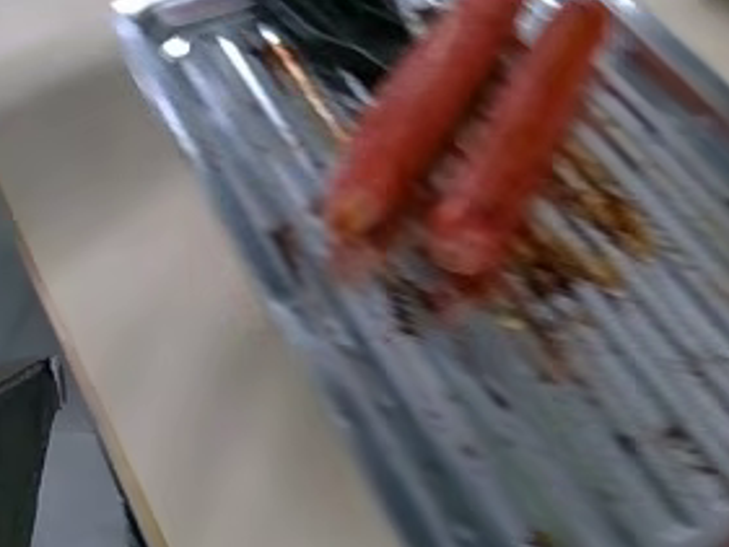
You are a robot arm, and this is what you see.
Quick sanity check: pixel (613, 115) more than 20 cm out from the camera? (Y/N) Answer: Y
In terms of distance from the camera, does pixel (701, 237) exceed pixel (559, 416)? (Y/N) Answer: Y
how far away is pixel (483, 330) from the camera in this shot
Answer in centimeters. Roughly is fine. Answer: 25
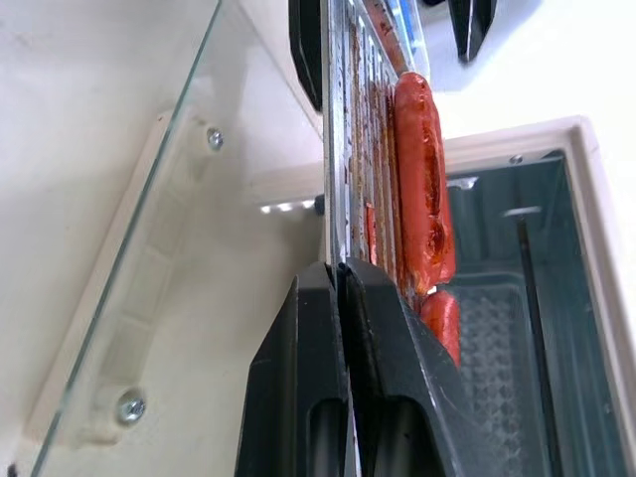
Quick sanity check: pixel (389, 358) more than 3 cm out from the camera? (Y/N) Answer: Y
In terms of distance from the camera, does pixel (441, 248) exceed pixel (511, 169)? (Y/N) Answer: N
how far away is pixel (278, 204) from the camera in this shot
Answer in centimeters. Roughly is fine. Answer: 30
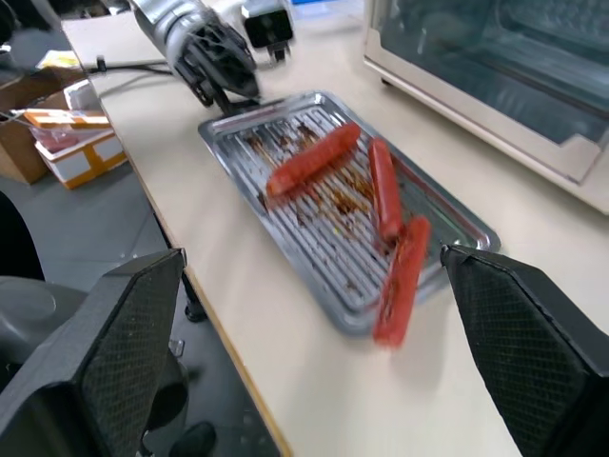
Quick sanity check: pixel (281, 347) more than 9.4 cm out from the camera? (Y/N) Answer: Y
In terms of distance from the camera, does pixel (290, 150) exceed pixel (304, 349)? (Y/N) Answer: Y
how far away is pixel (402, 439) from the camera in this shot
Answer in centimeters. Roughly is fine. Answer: 18
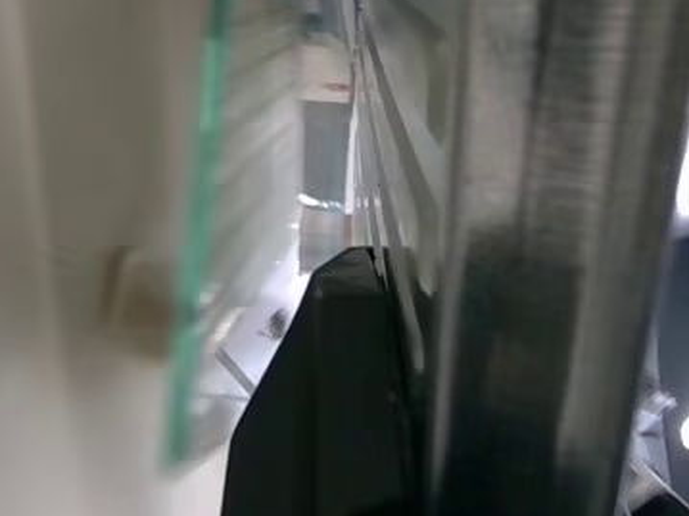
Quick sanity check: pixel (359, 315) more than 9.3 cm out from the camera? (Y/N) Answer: N
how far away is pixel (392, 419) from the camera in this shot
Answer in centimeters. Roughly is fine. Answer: 6
